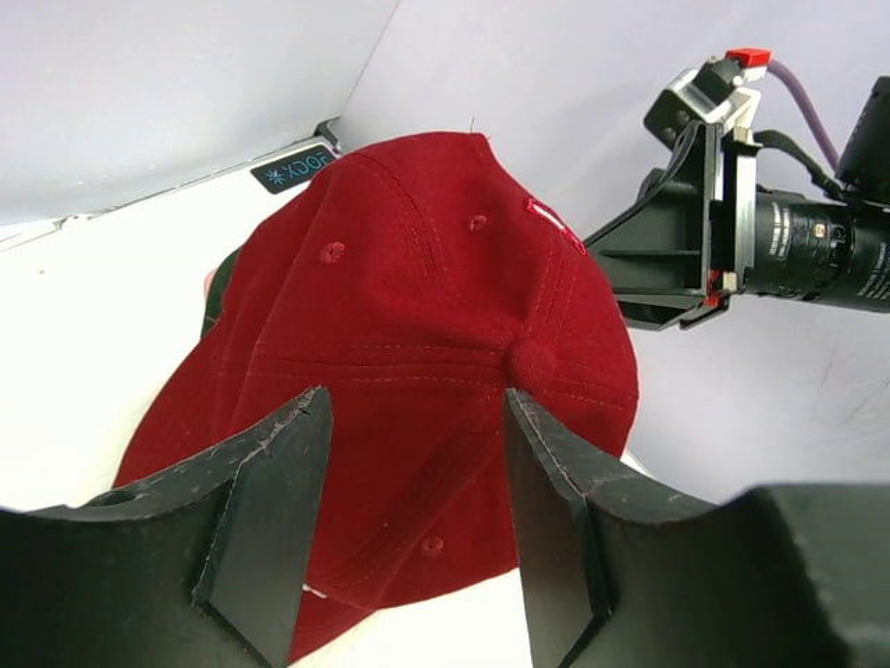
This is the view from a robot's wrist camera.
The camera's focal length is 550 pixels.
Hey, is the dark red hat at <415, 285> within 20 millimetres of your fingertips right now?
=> no
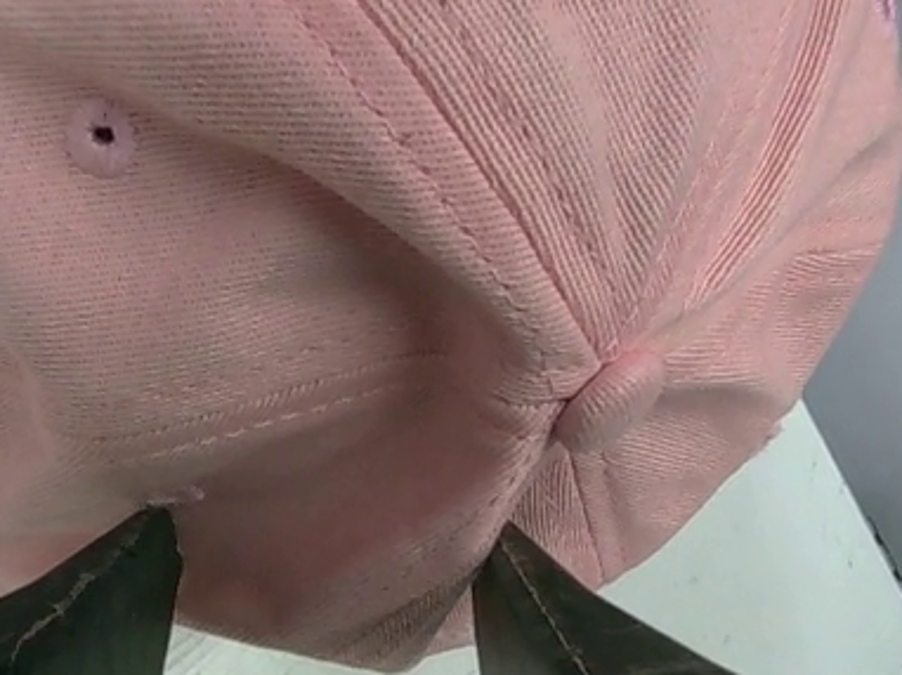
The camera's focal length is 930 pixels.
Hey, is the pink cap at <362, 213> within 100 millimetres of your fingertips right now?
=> yes
